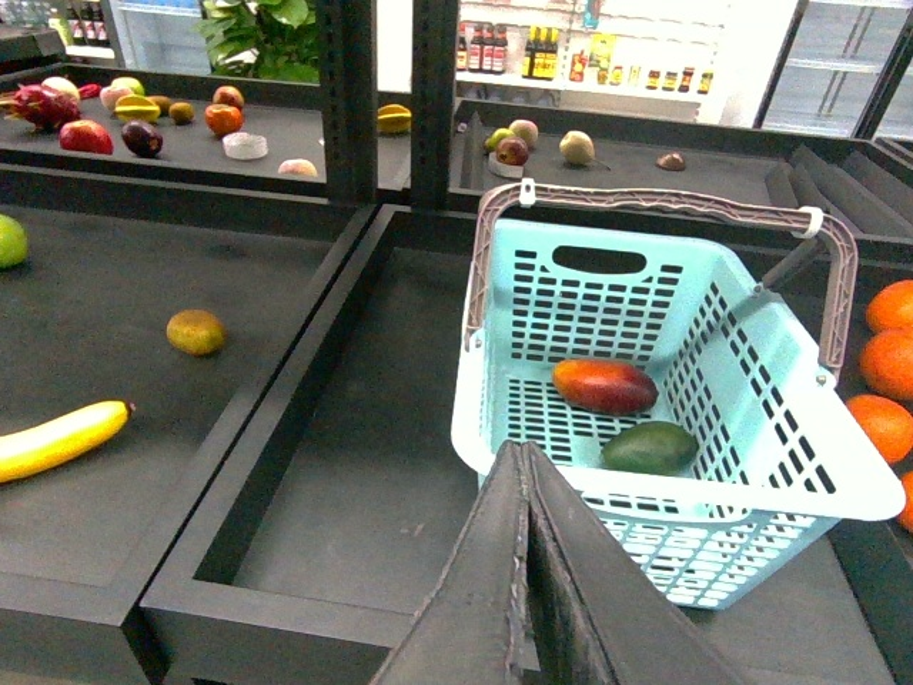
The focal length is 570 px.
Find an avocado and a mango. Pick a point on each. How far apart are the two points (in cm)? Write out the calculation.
Avocado: pixel (649, 445), depth ≈ 56.2 cm
Mango: pixel (607, 386), depth ≈ 63.9 cm
Gap in the image plane ≈ 5.9 cm
Depth gap = 63.9 - 56.2 = 7.7 cm
Straight-line distance = sqrt(gap in the image plane^2 + depth gap^2) = sqrt(5.9^2 + 7.7^2) = 9.7 cm
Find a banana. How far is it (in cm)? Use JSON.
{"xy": [59, 437], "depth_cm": 54.5}
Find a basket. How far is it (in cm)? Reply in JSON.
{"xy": [799, 457], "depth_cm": 42.9}
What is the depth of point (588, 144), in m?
1.395
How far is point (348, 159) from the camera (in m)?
0.943
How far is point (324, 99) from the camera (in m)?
0.897
